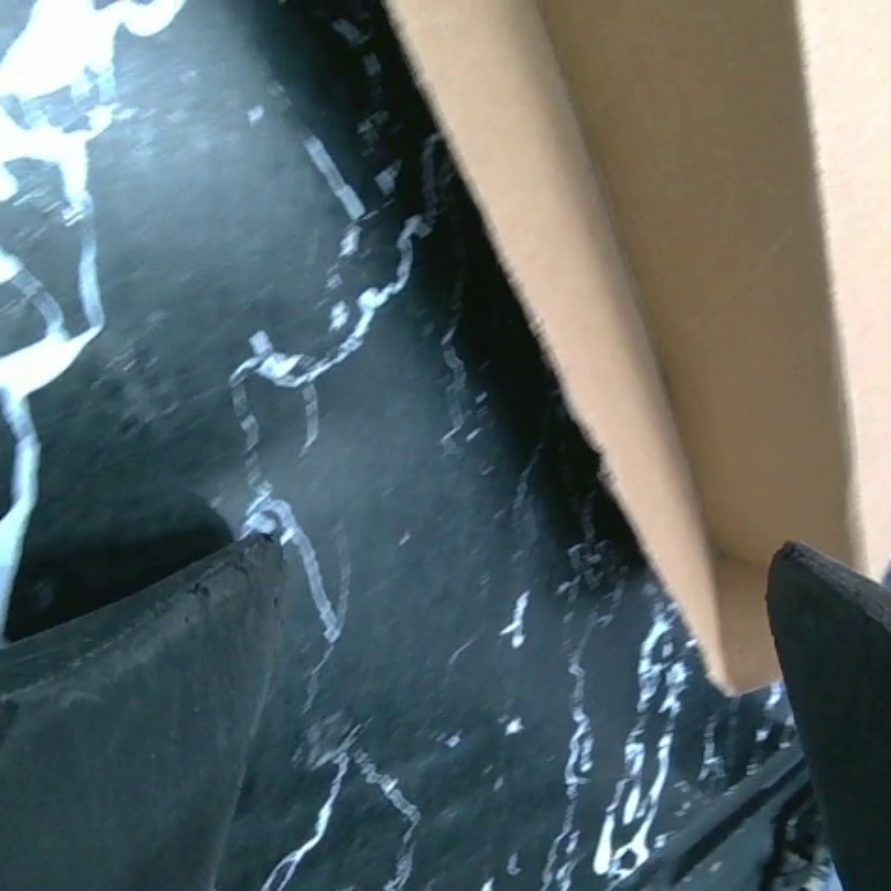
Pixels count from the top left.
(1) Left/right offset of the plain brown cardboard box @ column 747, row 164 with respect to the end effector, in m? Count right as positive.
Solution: +0.047
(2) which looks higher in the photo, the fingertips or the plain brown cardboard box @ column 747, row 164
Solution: The plain brown cardboard box @ column 747, row 164
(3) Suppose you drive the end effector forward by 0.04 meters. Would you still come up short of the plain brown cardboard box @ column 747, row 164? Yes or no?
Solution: Yes
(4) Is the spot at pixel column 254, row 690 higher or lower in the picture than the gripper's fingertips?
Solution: Lower
